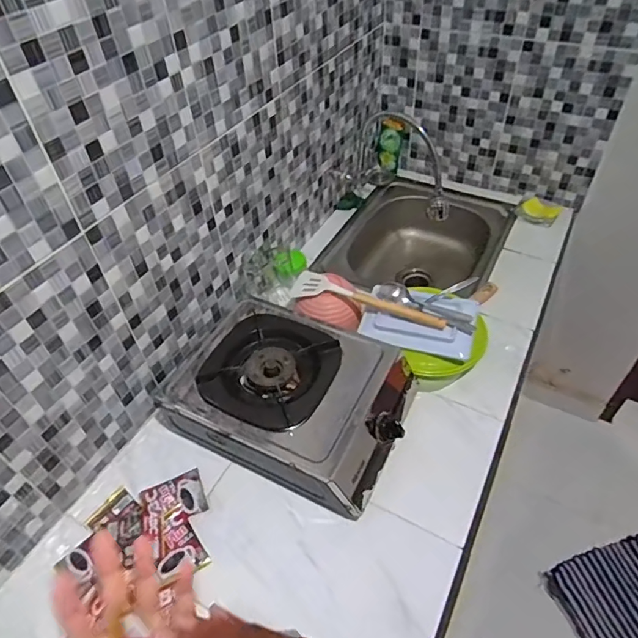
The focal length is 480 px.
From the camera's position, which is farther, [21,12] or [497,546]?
[497,546]

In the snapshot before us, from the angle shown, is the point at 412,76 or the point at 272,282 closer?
the point at 272,282

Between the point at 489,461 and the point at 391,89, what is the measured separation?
0.970 m

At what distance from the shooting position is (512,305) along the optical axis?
101.4 centimetres

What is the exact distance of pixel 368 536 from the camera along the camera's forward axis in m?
0.740

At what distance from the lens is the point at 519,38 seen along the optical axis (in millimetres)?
1042

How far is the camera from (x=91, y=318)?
0.701 m

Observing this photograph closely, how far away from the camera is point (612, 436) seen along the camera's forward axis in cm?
162.9

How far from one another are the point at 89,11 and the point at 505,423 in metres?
0.840

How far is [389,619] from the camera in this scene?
2.153 ft

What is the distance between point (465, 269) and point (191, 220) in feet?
2.356

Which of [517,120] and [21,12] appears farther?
[517,120]

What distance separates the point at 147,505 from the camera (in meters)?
0.769

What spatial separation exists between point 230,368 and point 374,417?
0.831ft

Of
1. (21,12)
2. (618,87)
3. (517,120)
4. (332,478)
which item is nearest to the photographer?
(21,12)

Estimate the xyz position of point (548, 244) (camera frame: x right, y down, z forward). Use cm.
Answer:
(54.7, -17.8, 114.7)

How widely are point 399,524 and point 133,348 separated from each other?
512 millimetres

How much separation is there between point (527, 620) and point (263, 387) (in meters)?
1.074

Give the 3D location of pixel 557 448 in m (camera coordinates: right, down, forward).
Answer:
(0.805, 0.439, 1.629)

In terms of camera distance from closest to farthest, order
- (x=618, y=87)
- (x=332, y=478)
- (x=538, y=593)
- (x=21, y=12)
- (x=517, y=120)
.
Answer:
(x=21, y=12), (x=332, y=478), (x=618, y=87), (x=517, y=120), (x=538, y=593)

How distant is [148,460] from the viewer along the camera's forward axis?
0.839 metres

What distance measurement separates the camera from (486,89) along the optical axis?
116.4cm

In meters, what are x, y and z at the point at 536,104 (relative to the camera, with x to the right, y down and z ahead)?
(0.505, -0.498, 1.116)
